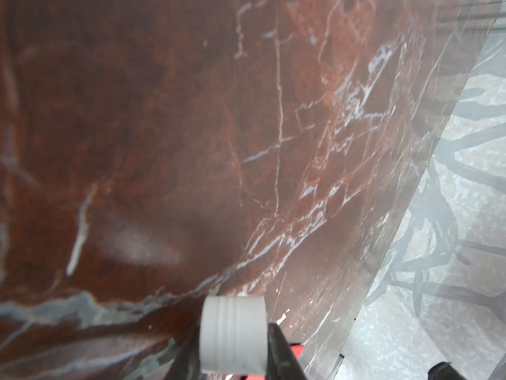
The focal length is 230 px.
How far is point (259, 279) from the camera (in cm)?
12.0
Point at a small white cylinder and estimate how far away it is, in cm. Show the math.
Location: (233, 323)
Opposite edges: (200, 335), (267, 336)
Size in the image = sqrt((267 - 200)^2 + (336 - 335)^2) = 67 px
Physical size ≈ 2.2 cm
Depth = focal length * physical size / size in the image = 230 * 2.2 / 67 = 7.6 cm
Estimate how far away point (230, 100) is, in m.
0.067
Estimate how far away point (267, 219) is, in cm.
10.4
